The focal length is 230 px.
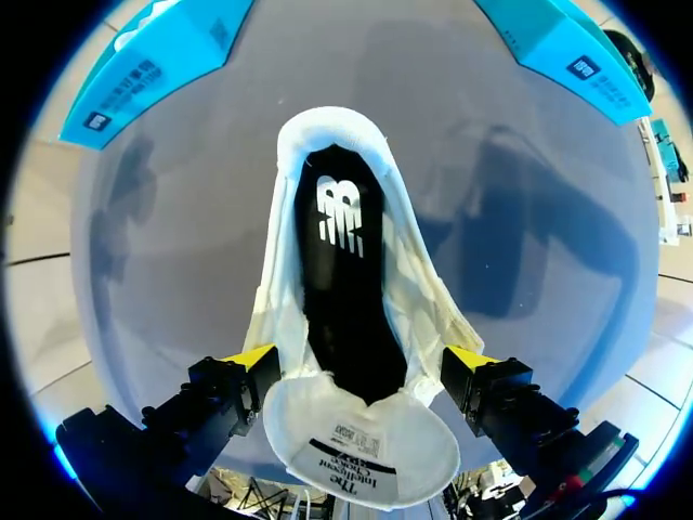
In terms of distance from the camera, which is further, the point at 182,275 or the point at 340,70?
the point at 182,275

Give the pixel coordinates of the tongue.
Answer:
(357, 456)

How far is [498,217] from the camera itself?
194 mm

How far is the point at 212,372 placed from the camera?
6.3 centimetres

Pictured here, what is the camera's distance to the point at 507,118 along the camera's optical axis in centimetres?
18.0

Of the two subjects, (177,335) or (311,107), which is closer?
(311,107)

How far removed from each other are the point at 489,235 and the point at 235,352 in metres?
0.29

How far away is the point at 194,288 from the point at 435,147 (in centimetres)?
28.7

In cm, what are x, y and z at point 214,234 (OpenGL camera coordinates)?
(-14.7, 3.2, -19.4)

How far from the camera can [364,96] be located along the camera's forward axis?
0.18m

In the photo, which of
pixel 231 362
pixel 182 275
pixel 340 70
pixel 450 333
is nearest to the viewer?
pixel 231 362

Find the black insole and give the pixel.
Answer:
[341, 294]

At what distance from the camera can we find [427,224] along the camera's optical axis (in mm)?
195

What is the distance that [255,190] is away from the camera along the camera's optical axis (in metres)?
0.19

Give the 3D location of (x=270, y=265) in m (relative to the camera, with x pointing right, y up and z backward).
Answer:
(-0.046, 0.000, -0.108)

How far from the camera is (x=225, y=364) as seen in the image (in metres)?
0.07

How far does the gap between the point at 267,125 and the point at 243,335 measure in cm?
21.5

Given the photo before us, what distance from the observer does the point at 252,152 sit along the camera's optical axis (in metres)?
0.18

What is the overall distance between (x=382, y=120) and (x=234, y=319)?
0.799ft
